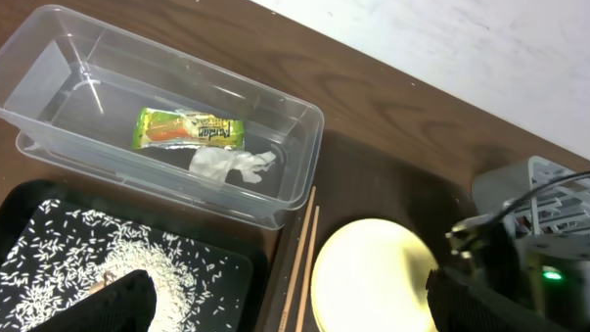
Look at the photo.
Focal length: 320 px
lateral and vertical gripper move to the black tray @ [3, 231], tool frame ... 29.2 centimetres left, then 12.4 centimetres down
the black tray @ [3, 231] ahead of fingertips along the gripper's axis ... 19.1 centimetres
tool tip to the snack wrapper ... 35.3 centimetres
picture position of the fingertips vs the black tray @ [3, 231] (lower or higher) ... lower
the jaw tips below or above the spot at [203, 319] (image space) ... above
